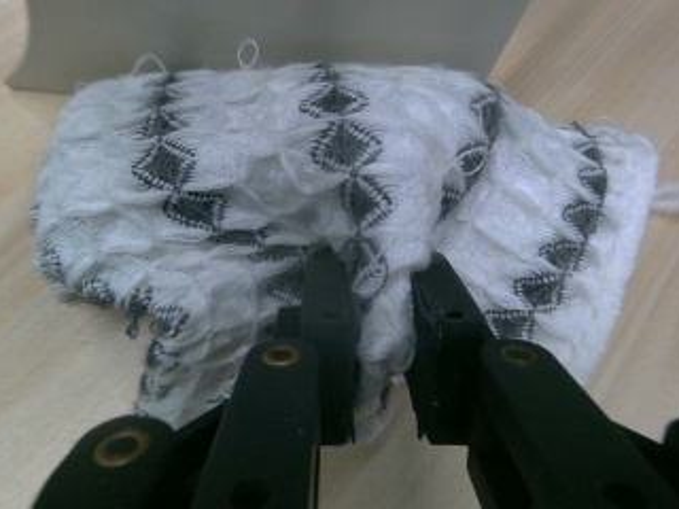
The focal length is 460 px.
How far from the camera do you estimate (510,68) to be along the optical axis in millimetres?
160

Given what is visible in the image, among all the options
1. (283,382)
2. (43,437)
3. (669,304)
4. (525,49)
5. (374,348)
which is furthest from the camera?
(525,49)

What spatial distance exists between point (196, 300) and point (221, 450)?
39 mm

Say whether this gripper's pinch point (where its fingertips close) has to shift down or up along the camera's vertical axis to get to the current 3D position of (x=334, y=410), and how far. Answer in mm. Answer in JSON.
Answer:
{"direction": "down", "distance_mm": 17}

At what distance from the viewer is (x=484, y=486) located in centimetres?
6.9

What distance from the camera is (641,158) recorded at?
12.3 centimetres

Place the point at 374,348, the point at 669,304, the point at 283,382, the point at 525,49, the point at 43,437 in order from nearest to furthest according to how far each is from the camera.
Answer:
the point at 283,382 < the point at 374,348 < the point at 43,437 < the point at 669,304 < the point at 525,49

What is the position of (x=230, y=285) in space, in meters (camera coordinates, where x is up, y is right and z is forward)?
(-0.006, -0.021, 0.089)

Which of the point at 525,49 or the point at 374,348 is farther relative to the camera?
the point at 525,49

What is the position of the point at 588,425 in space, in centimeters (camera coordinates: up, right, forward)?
(-2.1, 3.0, 5.7)

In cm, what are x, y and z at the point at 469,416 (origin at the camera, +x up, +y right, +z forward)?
(-2.6, 2.1, 7.5)

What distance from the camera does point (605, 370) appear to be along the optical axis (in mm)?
127

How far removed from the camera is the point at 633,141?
0.128 metres

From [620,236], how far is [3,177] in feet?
0.535

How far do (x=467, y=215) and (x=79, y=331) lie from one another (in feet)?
0.332

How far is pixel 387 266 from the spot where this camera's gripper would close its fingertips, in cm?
2.9

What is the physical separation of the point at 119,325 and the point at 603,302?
0.115m

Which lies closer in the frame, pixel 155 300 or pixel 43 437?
pixel 155 300

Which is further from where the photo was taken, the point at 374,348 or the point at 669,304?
the point at 669,304

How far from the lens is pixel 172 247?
0.090 m

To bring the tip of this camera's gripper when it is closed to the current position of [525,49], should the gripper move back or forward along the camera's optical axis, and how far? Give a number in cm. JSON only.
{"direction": "forward", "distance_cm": 5.1}

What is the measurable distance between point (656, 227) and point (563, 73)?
62 mm

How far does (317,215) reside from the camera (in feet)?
0.294

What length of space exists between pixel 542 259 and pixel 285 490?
75mm

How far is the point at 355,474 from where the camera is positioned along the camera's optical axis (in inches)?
4.46

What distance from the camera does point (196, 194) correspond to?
0.291ft

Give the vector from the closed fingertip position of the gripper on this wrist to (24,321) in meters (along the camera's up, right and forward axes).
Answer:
(-0.010, -0.088, 0.003)
